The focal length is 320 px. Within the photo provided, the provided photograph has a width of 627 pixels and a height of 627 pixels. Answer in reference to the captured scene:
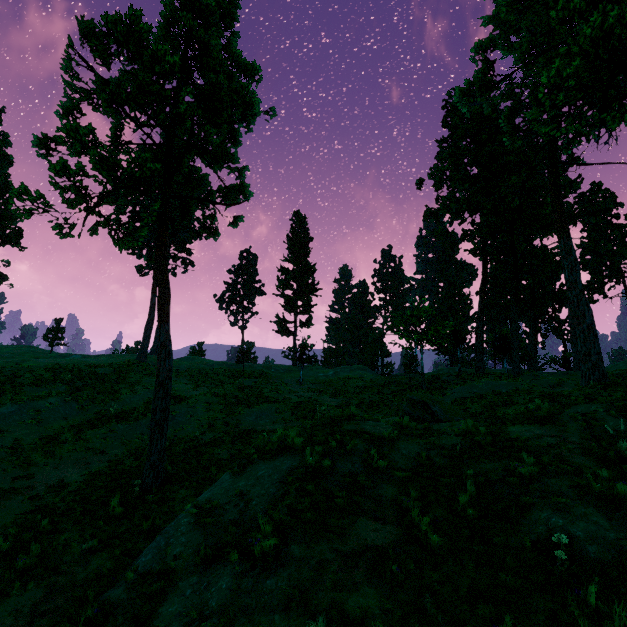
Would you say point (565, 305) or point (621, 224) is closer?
point (621, 224)

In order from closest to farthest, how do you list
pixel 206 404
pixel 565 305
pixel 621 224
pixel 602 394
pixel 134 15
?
pixel 134 15 → pixel 602 394 → pixel 206 404 → pixel 621 224 → pixel 565 305

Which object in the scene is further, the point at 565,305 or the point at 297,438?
the point at 565,305

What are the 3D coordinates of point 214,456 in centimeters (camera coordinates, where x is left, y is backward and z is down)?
(432, -1398, 626)

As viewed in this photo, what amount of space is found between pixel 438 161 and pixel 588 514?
40.5 m

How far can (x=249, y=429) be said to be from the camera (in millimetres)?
18139

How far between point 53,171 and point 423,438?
13471 mm

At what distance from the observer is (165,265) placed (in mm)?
12455

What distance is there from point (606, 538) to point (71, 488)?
1560cm

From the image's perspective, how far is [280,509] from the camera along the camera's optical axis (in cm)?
635

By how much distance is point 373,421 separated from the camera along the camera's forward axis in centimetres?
1276

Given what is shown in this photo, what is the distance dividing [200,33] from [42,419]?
21846 mm

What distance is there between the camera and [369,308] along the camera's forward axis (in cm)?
6501

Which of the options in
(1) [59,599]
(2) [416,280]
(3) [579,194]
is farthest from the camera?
(2) [416,280]

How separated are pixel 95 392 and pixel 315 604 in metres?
24.4

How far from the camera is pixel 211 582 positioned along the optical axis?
17.5ft

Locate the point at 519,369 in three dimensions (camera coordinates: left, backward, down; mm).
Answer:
(-17554, -27203, 4824)

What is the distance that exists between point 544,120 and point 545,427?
375 inches

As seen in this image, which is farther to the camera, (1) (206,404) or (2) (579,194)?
(2) (579,194)

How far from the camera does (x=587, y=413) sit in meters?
10.2

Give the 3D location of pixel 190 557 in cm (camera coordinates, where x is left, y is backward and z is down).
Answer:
(242, -630, 481)

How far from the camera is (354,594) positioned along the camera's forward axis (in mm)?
4536

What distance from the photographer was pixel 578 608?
4168 millimetres
